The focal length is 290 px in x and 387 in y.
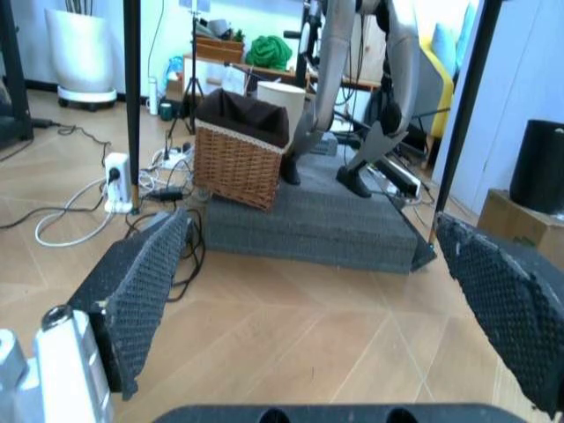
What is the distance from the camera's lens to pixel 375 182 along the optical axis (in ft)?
4.613

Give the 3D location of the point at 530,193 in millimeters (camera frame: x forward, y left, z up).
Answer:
(1142, -1011, 52)

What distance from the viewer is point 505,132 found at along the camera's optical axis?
1.446m

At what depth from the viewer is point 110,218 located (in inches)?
41.48

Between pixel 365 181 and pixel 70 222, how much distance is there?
123.0cm

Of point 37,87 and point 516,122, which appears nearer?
point 516,122

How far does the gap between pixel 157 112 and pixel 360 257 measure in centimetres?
194.5

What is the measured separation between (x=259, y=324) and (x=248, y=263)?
227 mm

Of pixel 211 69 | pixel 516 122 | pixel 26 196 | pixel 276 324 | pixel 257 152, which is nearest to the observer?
pixel 276 324

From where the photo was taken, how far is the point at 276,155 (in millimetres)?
962

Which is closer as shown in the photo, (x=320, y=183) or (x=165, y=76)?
(x=320, y=183)

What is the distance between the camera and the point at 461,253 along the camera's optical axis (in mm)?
103

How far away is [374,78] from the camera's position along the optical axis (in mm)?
2309

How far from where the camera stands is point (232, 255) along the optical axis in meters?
0.994

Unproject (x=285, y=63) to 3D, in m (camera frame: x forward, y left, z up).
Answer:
(2.248, -0.039, 0.877)

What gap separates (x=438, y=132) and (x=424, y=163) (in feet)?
0.630

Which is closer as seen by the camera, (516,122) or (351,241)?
(351,241)

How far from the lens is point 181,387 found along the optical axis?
606 mm

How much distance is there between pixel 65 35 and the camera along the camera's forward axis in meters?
1.890

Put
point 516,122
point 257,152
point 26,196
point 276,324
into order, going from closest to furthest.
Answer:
point 276,324 → point 257,152 → point 26,196 → point 516,122

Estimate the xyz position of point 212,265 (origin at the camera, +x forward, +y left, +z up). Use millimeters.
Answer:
(934, 224, -135)

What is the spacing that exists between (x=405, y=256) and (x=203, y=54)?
70.91 inches

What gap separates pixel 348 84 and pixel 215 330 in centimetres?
194.3
